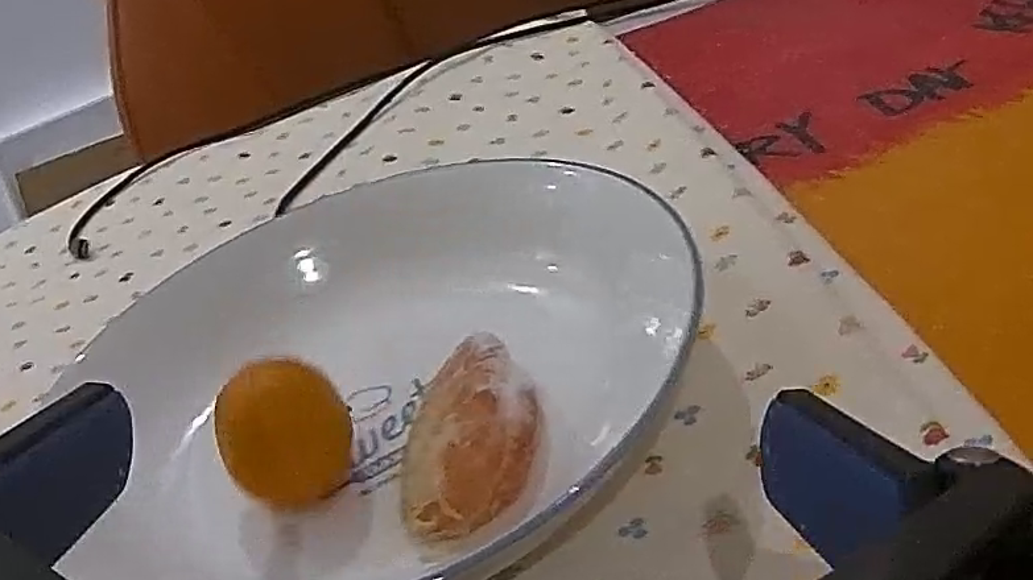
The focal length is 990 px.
**Could you estimate how far the white plate is from the camera?
(A) 31.3 cm (B) 64.7 cm**
(A) 31.3 cm

**For a 7.5 cm opening, is the small orange narrow enough?
(A) No (B) Yes**
(B) Yes

**Estimate the true distance between the small orange at (x=284, y=427) and the white plate at (x=570, y=261).
(A) 10.7 cm (B) 5.9 cm**
(A) 10.7 cm

**Can you tell how far the small orange is from the camera?
(A) 26.0 cm (B) 52.9 cm**
(A) 26.0 cm

